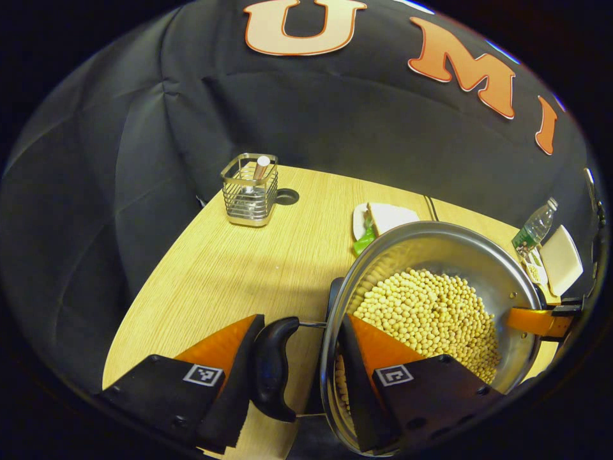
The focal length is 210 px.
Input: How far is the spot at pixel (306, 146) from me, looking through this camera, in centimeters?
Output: About 48.6 centimeters.
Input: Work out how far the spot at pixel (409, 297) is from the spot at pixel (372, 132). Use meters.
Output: I'd say 0.414 meters.
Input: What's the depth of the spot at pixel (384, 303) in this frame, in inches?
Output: I'd say 7.2 inches.
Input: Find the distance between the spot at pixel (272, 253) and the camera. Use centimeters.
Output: Roughly 34.7 centimeters from the viewpoint.
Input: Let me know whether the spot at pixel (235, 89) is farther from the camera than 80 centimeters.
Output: nope
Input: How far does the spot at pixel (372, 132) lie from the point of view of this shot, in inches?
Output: The spot at pixel (372, 132) sits about 16.4 inches away.
